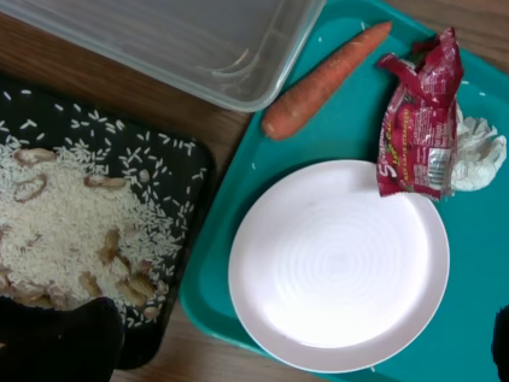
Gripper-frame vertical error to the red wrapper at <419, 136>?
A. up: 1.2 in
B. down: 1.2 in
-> B. down: 1.2 in
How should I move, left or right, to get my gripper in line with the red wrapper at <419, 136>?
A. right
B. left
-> A. right
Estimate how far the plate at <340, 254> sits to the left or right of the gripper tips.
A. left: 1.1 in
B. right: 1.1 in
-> B. right: 1.1 in
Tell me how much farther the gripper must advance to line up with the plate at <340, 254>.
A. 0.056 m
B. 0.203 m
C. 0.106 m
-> B. 0.203 m
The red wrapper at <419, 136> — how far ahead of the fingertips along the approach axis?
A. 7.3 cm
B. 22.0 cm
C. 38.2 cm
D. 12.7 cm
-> B. 22.0 cm
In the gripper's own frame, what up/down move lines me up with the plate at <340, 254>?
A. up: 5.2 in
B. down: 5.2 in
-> B. down: 5.2 in
